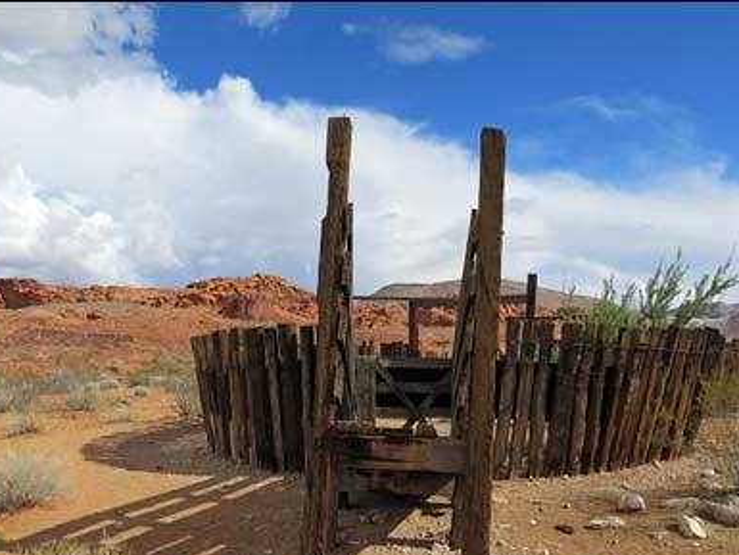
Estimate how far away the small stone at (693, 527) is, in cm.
473.0
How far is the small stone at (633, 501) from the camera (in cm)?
531.2
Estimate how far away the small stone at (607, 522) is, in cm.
500.0
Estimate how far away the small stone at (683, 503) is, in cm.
526.8
